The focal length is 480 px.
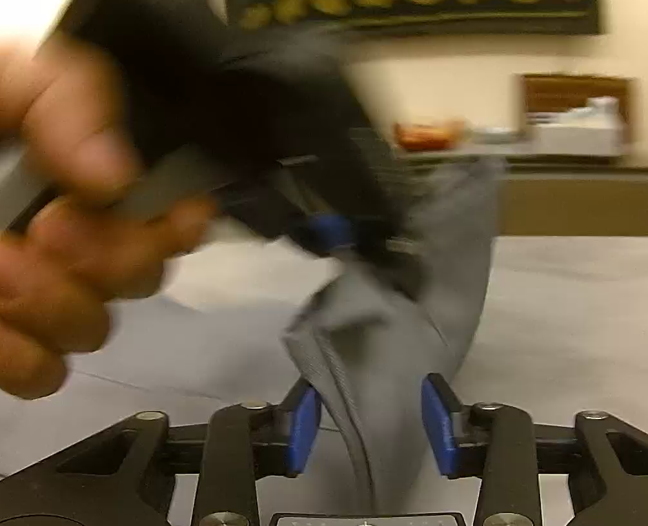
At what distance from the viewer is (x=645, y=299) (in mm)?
340

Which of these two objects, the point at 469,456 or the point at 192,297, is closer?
the point at 469,456

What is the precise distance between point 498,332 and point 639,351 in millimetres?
102

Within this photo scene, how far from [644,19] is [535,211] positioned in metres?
0.911

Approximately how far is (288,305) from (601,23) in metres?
1.590

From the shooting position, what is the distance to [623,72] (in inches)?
55.80

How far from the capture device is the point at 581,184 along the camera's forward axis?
1.270m

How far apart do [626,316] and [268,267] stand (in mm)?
328

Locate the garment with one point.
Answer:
[452, 270]

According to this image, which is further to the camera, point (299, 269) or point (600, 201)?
point (600, 201)

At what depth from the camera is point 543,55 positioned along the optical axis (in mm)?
1485

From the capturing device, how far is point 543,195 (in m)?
1.313

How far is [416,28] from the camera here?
1.536m

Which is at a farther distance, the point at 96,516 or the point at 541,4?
the point at 541,4

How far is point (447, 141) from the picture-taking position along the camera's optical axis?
1.404m

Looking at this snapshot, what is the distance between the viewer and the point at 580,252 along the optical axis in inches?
17.66

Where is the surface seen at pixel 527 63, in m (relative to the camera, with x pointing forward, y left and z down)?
(1.513, -0.710, -0.721)

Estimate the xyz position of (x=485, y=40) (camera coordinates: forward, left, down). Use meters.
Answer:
(1.522, -0.557, -0.796)
